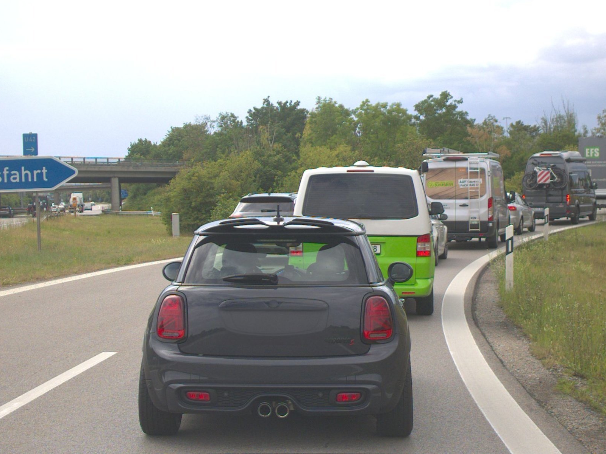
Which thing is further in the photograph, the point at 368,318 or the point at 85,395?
the point at 85,395

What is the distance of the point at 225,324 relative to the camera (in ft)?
25.7

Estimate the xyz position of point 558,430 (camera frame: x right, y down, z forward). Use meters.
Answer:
(1.71, 1.36, 8.73)

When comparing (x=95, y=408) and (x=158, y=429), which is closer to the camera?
(x=158, y=429)

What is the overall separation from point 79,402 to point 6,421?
0.98 meters

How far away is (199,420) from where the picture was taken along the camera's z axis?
843 cm

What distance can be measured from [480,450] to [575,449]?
1.95 feet

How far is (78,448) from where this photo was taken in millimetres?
8053

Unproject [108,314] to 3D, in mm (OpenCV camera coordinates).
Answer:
(-2559, 1139, 17042)

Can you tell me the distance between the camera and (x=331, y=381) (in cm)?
779

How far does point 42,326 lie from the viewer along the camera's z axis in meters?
15.4

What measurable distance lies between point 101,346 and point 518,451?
20.9 ft

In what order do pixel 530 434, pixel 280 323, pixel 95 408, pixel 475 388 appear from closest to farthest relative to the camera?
pixel 280 323 < pixel 530 434 < pixel 95 408 < pixel 475 388

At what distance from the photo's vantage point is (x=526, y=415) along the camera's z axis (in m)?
9.29

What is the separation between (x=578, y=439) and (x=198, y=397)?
2.50 meters

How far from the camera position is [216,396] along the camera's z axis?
7.75 meters

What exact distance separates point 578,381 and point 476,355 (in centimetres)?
167

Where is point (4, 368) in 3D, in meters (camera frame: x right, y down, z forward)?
(-2.72, 1.28, 11.83)

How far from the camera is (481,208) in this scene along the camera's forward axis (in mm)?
34194

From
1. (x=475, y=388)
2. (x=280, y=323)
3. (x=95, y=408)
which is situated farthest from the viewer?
(x=475, y=388)

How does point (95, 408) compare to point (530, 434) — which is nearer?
point (530, 434)

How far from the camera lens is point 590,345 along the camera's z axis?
477 inches

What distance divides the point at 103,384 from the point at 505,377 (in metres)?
3.44
